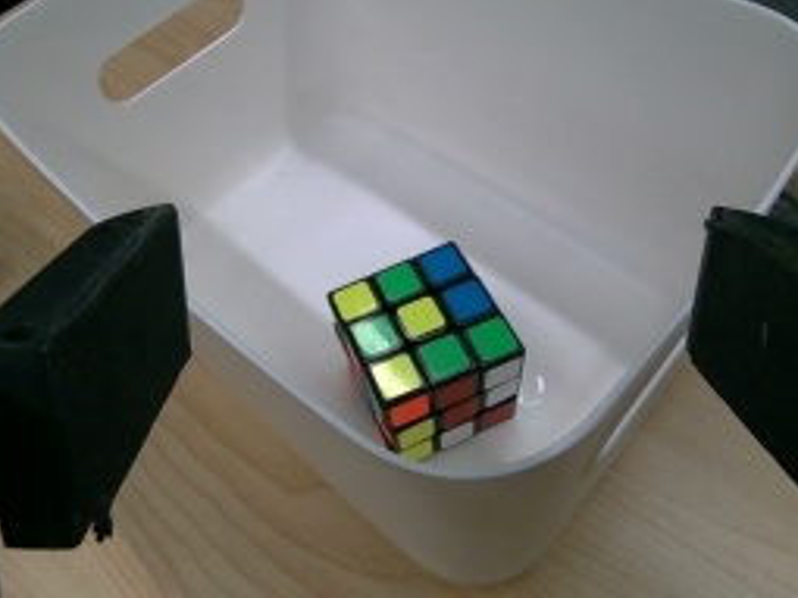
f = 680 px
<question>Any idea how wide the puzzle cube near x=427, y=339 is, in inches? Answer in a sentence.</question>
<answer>To grasp the puzzle cube near x=427, y=339, the gripper must open about 2.3 in.</answer>
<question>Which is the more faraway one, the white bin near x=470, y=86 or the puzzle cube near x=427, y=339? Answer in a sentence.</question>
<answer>Depth comparison of the white bin near x=470, y=86 and the puzzle cube near x=427, y=339: the farther is the white bin.</answer>
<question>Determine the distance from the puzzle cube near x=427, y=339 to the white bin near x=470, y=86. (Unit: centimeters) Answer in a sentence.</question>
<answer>A straight line from the puzzle cube near x=427, y=339 to the white bin near x=470, y=86 would be 13.6 cm long.</answer>
